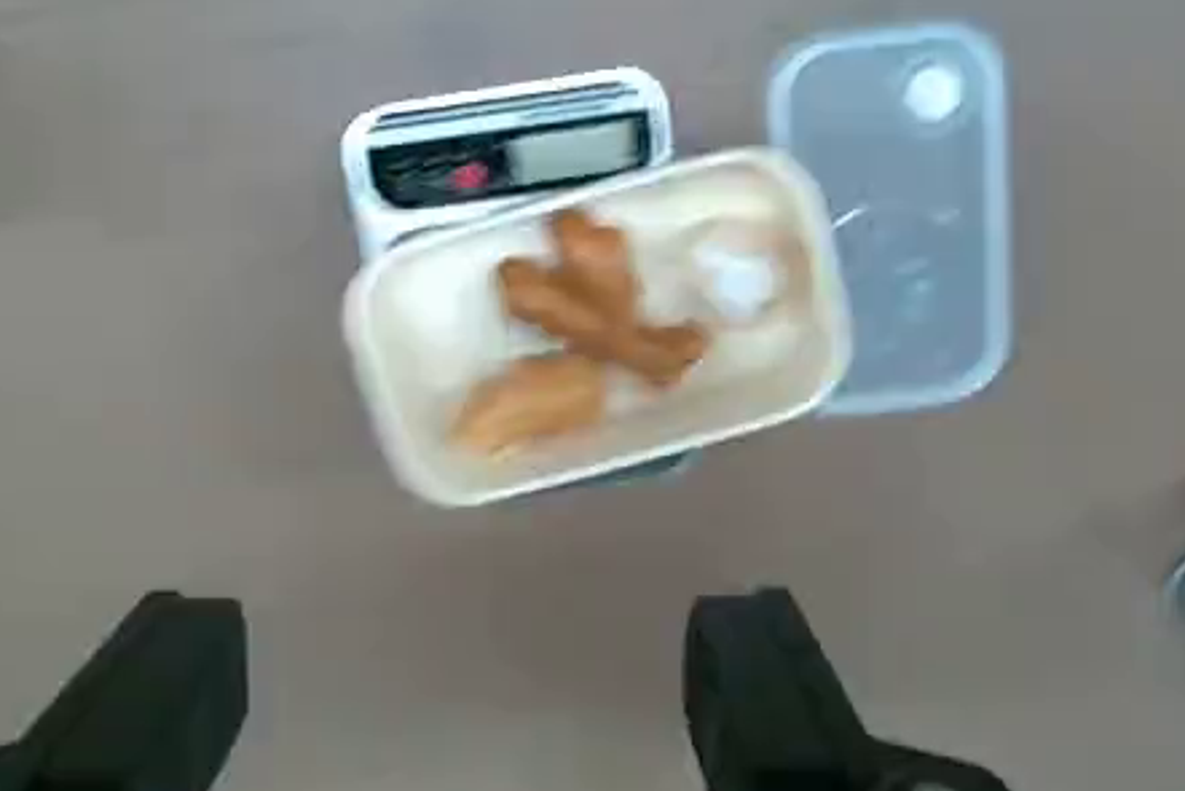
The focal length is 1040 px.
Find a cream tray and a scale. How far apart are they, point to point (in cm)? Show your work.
Cream tray: pixel (411, 341), depth ≈ 47.0 cm
Scale: pixel (502, 143), depth ≈ 48.7 cm
Offset across the image ≈ 10.1 cm
Depth offset = 48.7 − 47.0 = 1.7 cm
Total distance = √(offset across the image² + depth offset²) = √(10.1² + 1.7²) = 10.2 cm
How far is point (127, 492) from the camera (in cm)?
54.8
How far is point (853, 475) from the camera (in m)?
0.55
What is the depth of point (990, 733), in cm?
58.9
